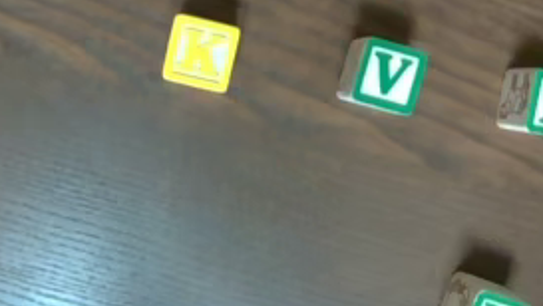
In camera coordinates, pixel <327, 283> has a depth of 13.4 inches.
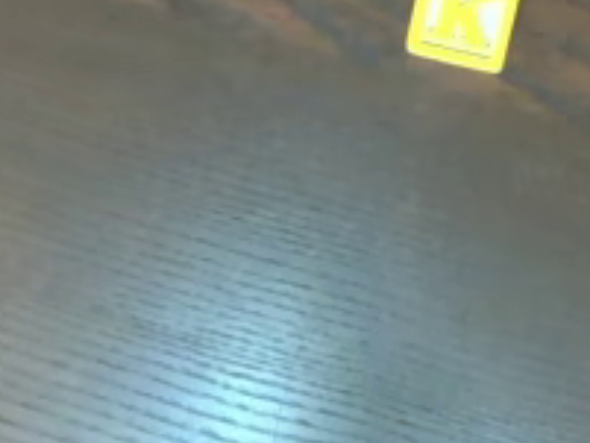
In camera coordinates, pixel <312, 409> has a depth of 13.4 inches.
